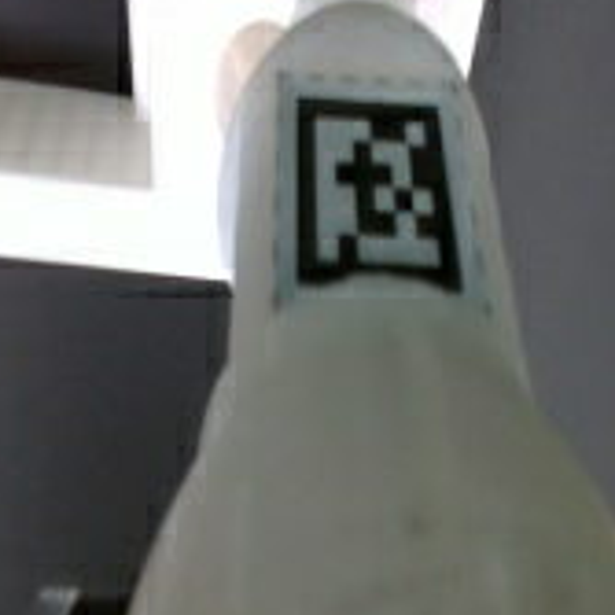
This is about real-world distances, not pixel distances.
From point <86, 219>, how far is point <27, 314>? A rough figure will do. Answer: 8cm.
Depth to point <86, 219>, please. A rough figure will do. Answer: 19cm.
Tell me the distance from the viewpoint to point <141, 403>. A rough figure will do. Answer: 28cm.
Find the depth of point <75, 307>. A rough figure will do. Answer: 25cm.
what's the real distance point <524, 34> to point <75, 307>
A rough figure will do. Answer: 19cm.
Figure out whether point <182, 392> or point <524, 34> is nearer the camera. Answer: Point <524, 34>.
Compute the depth of point <82, 388> in camera coordinates. A rough figure will do. Answer: 27cm.
Give me the depth of point <27, 314>. A rough figure will do. Answer: 25cm.
